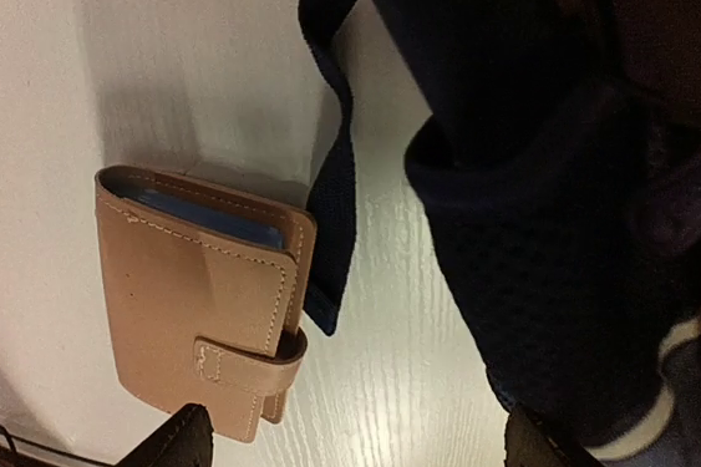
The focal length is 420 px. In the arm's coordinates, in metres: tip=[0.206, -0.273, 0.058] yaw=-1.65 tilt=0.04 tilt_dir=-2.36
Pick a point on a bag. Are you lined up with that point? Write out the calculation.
Bag: at (589, 163)
Spot straight below the gripper: (361, 277)
Gap right in the picture: about 0.033 m
Gap up in the picture: about 0.070 m
Picture right, in the arm's axes = (cos(yaw), sin(yaw)) = (cos(-1.65), sin(-1.65)) = (-0.079, -0.997)
Picture up, in the arm's axes = (-sin(yaw), cos(yaw)) = (0.997, -0.079)
Move = gap right * picture right + gap up * picture up = 0.033 * (-0.079, -0.997) + 0.070 * (0.997, -0.079) = (0.067, -0.038) m
New position = tip + move = (0.206, -0.273) + (0.067, -0.038) = (0.273, -0.311) m
Distance to move = sqrt(0.067^2 + (-0.038)^2) = 0.077 m
Lined up (within 0.02 m)? 0.077 >= 0.02, so no
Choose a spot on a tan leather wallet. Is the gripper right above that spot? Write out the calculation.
Tan leather wallet: at (204, 303)
Spot straight below the gripper: (361, 277)
Gap right in the picture: about -0.050 m
Gap up in the picture: about 0.004 m
Picture right, in the arm's axes = (cos(yaw), sin(yaw)) = (cos(-1.65), sin(-1.65)) = (-0.079, -0.997)
Picture up, in the arm's axes = (-sin(yaw), cos(yaw)) = (0.997, -0.079)
Move = gap right * picture right + gap up * picture up = -0.050 * (-0.079, -0.997) + 0.004 * (0.997, -0.079) = (0.008, 0.050) m
New position = tip + move = (0.206, -0.273) + (0.008, 0.050) = (0.214, -0.223) m
Distance to move = sqrt(0.008^2 + 0.050^2) = 0.051 m
Lined up (within 0.02 m)? 0.051 >= 0.02, so no
